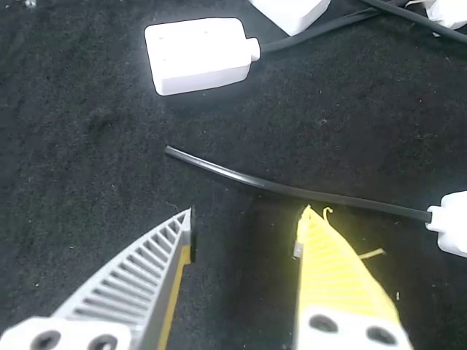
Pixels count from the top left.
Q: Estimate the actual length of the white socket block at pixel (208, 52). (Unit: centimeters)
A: Approximately 5 cm.
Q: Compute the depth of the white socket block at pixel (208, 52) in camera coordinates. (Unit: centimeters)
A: That's 16 cm.
